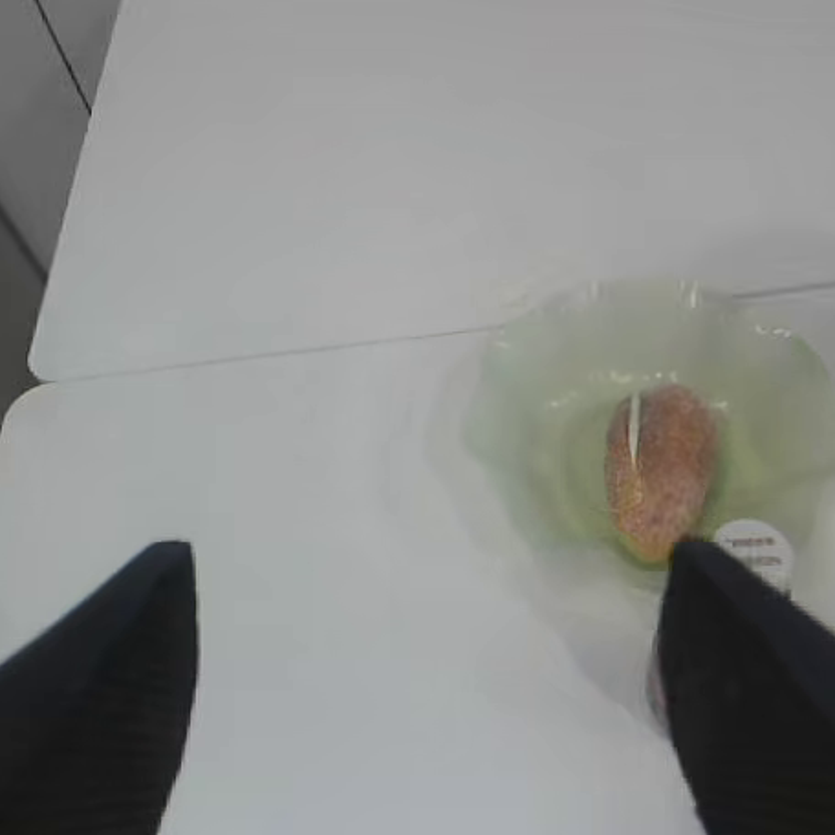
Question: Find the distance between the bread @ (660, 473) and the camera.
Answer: 50.0 cm

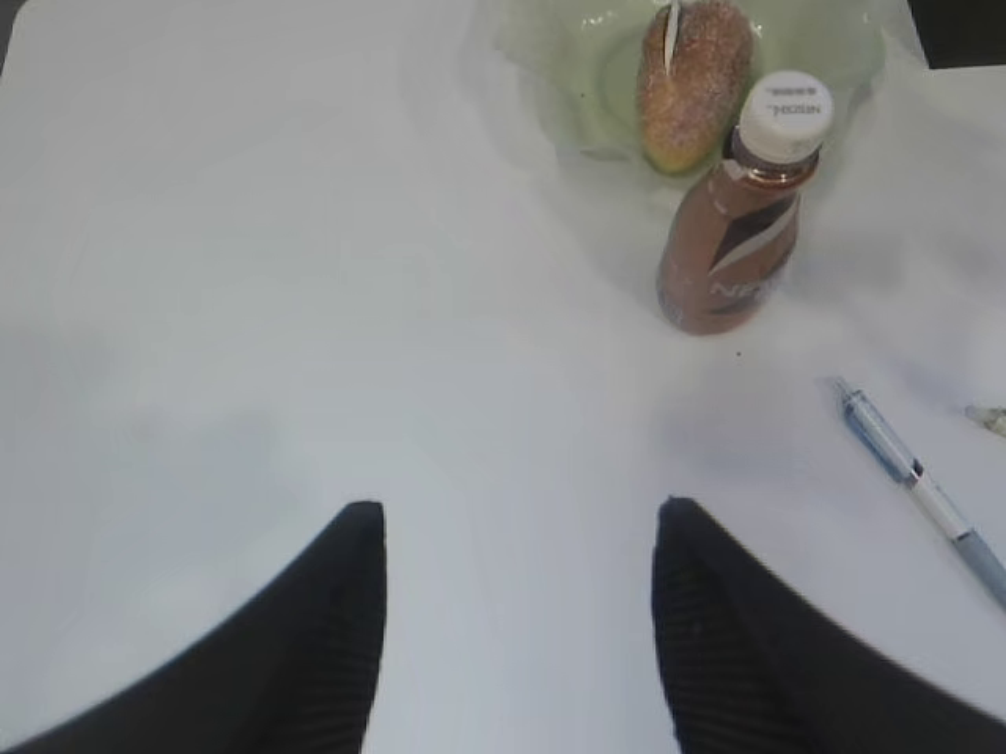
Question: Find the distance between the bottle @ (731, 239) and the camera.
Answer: 33.8 cm

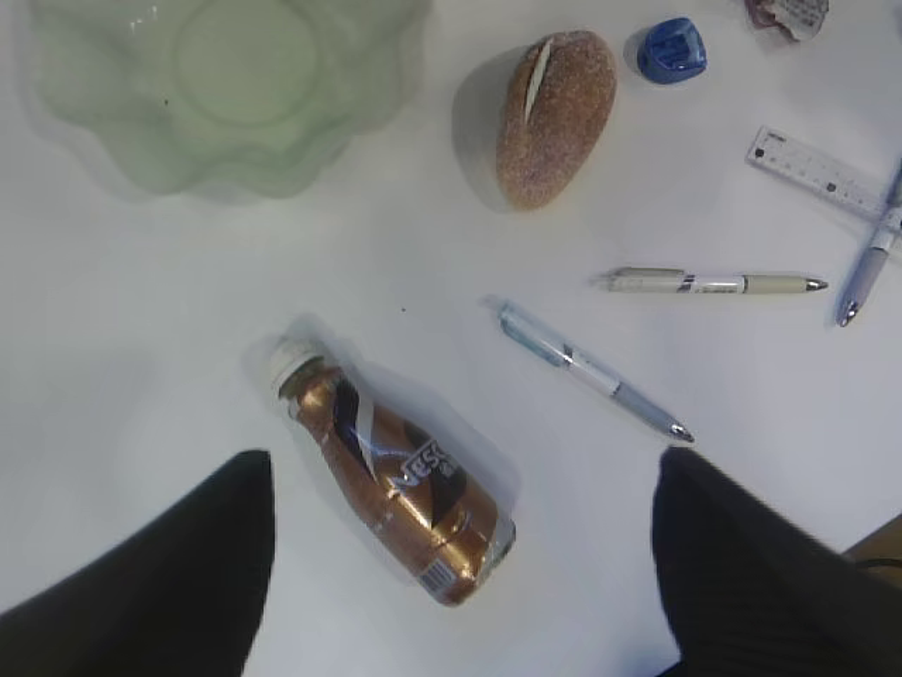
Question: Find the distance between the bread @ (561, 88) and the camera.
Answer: 38.7 cm

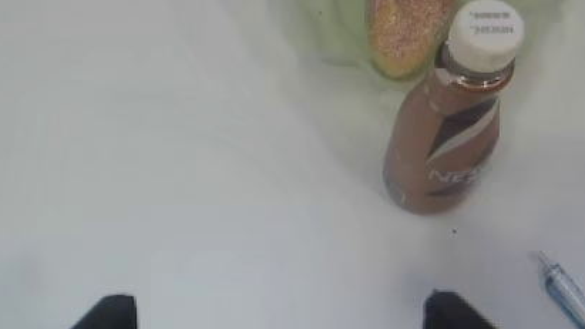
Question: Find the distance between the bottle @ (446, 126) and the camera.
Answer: 36.2 cm

